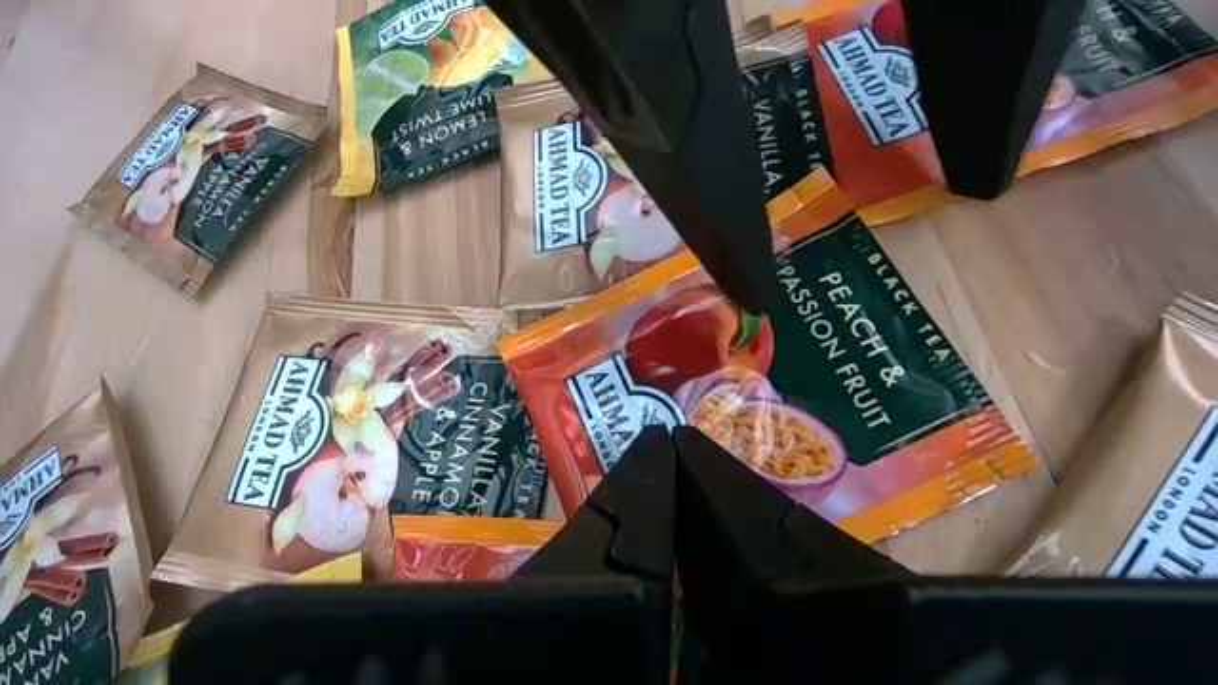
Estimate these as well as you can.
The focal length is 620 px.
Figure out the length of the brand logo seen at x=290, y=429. 3.5cm
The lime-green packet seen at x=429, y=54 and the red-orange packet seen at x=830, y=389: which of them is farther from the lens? the lime-green packet
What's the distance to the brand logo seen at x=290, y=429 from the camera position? 13.8cm
